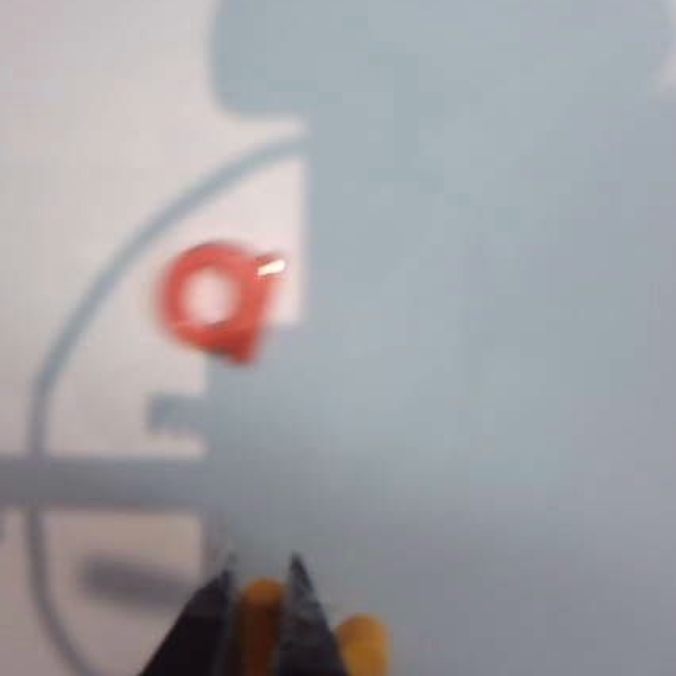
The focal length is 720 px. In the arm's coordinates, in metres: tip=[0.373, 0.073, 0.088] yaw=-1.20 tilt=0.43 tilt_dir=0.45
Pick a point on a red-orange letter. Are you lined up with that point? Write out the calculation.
Red-orange letter: pixel (219, 300)
Spot straight below the gripper: (296, 441)
Gap right in the image ≈ -0.015 m
Gap up in the image ≈ 0.030 m
Image right, in the arm's axes = (cos(yaw), sin(yaw)) = (cos(-1.20), sin(-1.20)) = (0.362, -0.932)
Image up, in the arm's axes = (-sin(yaw), cos(yaw)) = (0.932, 0.362)
Move = gap right · image right + gap up · image up = -0.015 · (0.362, -0.932) + 0.030 · (0.932, 0.362) = (0.023, 0.025) m
Goal = tip + move = (0.373, 0.073) + (0.023, 0.025) = (0.396, 0.098) m
Length of the move = √(0.023² + 0.025²) = 0.034 m
Lined up (within 0.02 m)? 0.034 ≥ 0.02, so no
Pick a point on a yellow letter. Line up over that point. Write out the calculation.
Yellow letter: pixel (262, 613)
Spot straight below the gripper: (296, 441)
Gap right in the image ≈ 0.001 m
Gap up in the image ≈ -0.007 m
Image right, in the arm's axes = (cos(yaw), sin(yaw)) = (cos(-1.20), sin(-1.20)) = (0.362, -0.932)
Image up, in the arm's axes = (-sin(yaw), cos(yaw)) = (0.932, 0.362)
Move = gap right · image right + gap up · image up = 0.001 · (0.362, -0.932) + (-0.007) · (0.932, 0.362) = (-0.006, -0.003) m
Goal = tip + move = (0.373, 0.073) + (-0.006, -0.003) = (0.367, 0.070) m
Length of the move = √((-0.006)² + (-0.003)²) = 0.007 m
Lined up before the move (within 0.02 m)? 0.007 < 0.02, so yes
